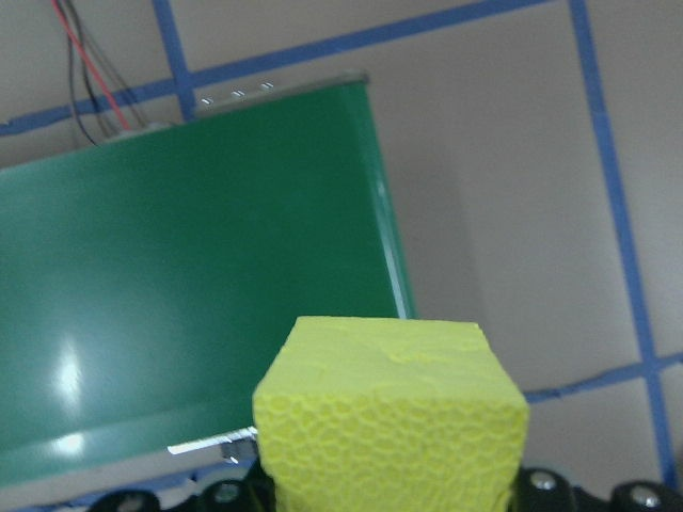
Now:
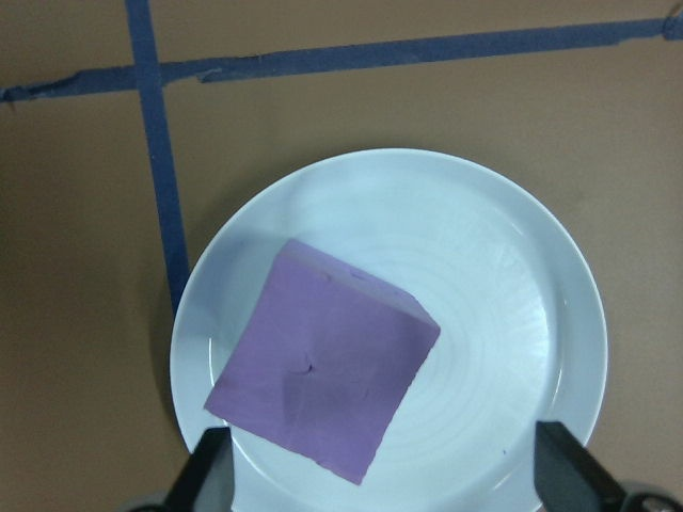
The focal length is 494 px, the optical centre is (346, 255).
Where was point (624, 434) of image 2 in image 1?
out of view
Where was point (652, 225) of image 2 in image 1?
out of view
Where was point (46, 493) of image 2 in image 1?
out of view
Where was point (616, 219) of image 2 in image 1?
out of view
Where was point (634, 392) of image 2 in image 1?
out of view
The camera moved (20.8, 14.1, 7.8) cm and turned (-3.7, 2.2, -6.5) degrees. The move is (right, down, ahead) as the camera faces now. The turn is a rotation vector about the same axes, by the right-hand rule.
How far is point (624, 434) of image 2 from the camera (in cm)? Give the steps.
Same point in image 1: out of view, so can't triangulate
Depth by eye ~ 27.8 cm
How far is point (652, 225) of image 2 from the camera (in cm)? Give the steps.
Same point in image 1: out of view, so can't triangulate
Depth by eye ~ 26.2 cm
